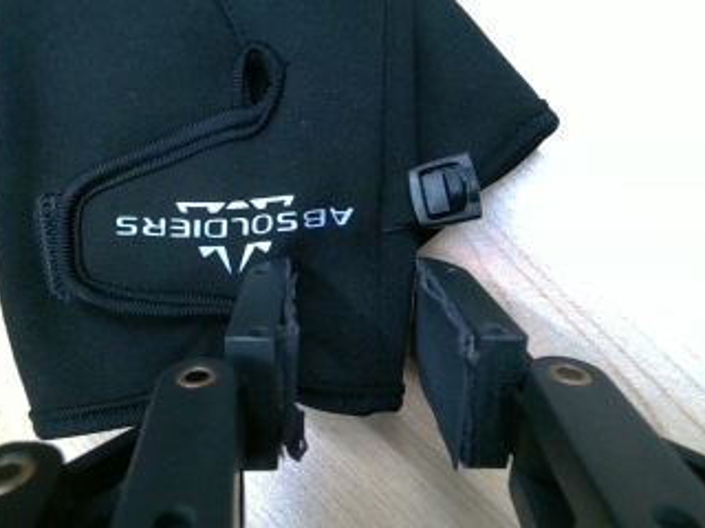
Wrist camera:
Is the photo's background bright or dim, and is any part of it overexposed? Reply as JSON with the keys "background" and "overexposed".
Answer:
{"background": "bright", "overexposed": true}
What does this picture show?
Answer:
A robot gripper's two black jaws are over a black fabric item with white lettering and a small plastic buckle, lying on a light wood-grain surface.
What distance is the point at (331, 95) from the camera at?
Answer:
Around 92mm.
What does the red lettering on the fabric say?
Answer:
The lettering is white; it says ABSOLDIERS.
